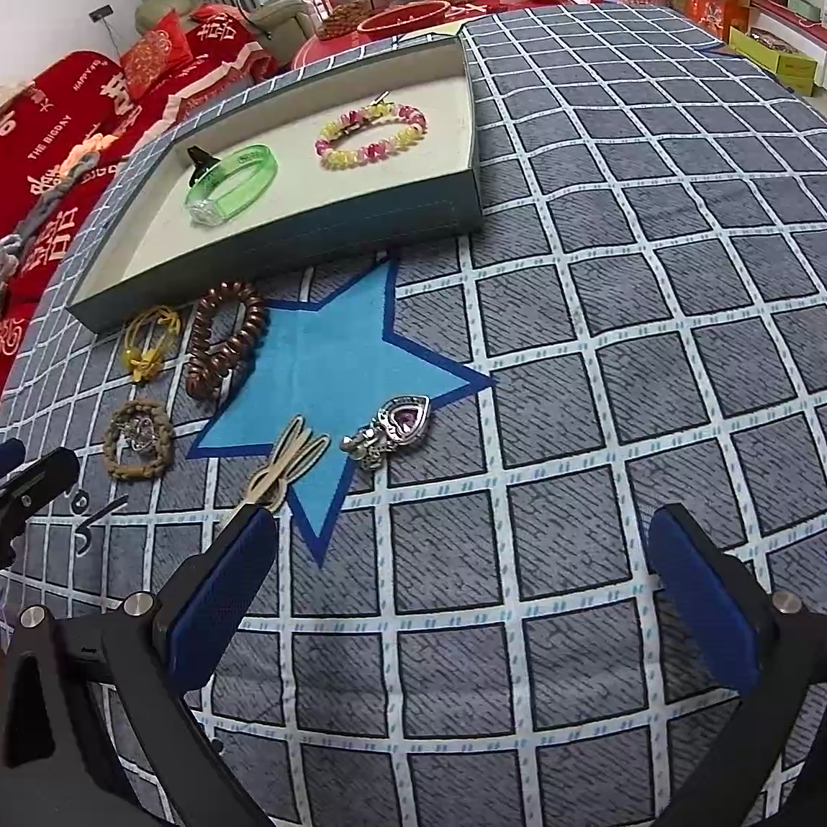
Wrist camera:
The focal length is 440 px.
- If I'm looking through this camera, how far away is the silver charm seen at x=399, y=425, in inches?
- about 6.1 inches
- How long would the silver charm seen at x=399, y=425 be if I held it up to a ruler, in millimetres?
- about 33 millimetres
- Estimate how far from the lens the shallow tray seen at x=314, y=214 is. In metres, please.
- about 0.179 metres
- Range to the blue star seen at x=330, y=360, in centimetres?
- about 17.9 centimetres
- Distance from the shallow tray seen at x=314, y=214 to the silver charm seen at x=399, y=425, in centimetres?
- about 10.3 centimetres
